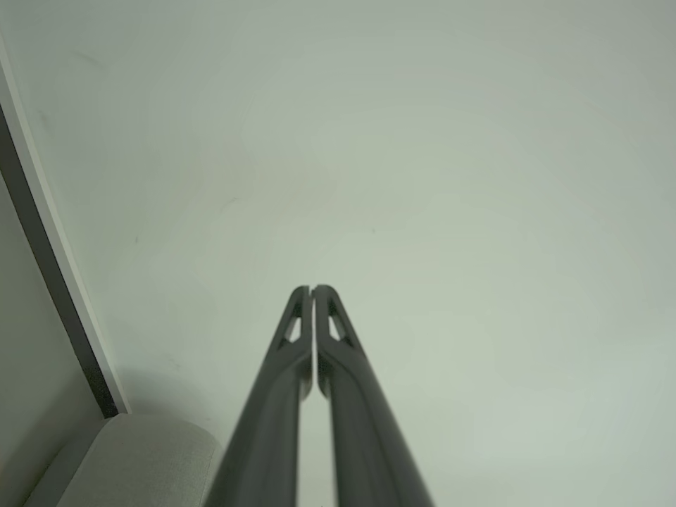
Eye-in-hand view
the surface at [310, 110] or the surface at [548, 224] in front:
the surface at [310, 110]
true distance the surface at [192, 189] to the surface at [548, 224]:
604 mm
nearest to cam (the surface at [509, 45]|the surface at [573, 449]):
the surface at [509, 45]
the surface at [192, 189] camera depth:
549 mm
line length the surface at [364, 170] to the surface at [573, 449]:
926 mm
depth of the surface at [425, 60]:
497 mm
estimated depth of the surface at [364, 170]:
559 mm
